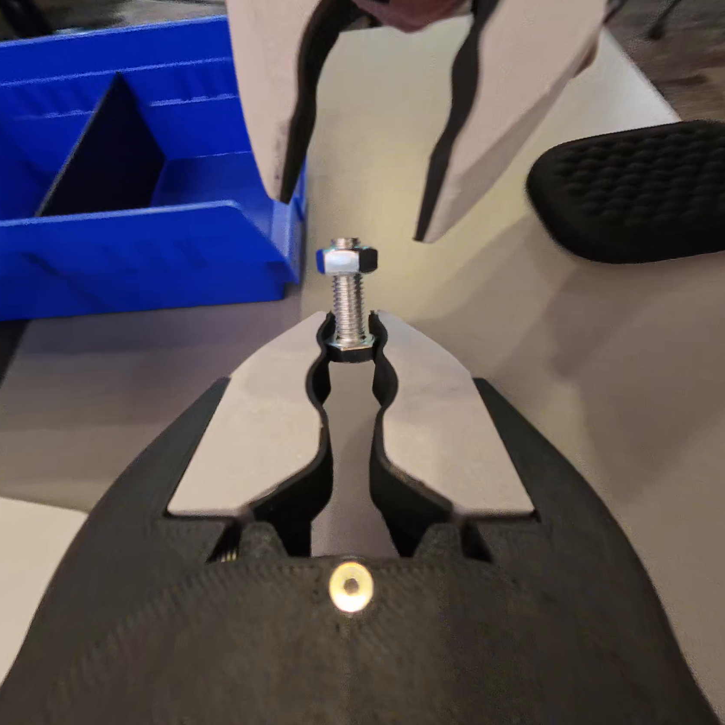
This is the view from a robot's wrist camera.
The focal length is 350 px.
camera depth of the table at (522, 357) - 23.2 cm
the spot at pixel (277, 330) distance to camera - 25.2 cm
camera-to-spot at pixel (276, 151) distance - 8.2 cm
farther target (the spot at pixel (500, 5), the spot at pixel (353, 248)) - the spot at pixel (353, 248)
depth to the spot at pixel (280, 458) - 7.2 cm
